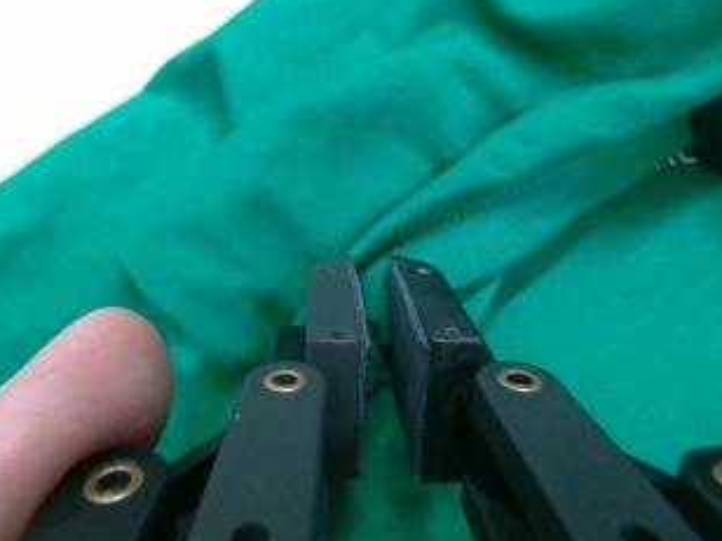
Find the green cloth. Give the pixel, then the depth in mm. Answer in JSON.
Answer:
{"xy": [216, 188], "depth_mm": 97}

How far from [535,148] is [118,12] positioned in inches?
6.21

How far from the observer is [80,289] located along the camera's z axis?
0.313ft

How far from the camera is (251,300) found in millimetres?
93

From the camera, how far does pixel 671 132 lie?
0.388 ft

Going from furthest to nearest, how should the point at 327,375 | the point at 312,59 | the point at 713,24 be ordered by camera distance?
the point at 312,59, the point at 713,24, the point at 327,375

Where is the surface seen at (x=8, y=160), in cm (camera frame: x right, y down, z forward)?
(-10.3, -3.2, 14.1)

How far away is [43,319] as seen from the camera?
94mm

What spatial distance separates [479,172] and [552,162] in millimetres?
14

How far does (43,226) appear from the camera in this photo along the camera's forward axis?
3.93 inches

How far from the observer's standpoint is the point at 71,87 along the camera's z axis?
0.16 m

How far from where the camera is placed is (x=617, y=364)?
0.331 feet

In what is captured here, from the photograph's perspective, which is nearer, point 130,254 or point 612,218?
point 130,254

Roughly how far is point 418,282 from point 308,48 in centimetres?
6.4

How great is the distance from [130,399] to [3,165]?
0.12 metres

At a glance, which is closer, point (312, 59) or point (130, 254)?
point (130, 254)

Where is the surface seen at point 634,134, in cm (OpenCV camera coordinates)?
(5.1, -2.6, 9.9)

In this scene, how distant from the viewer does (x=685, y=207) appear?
0.12 m
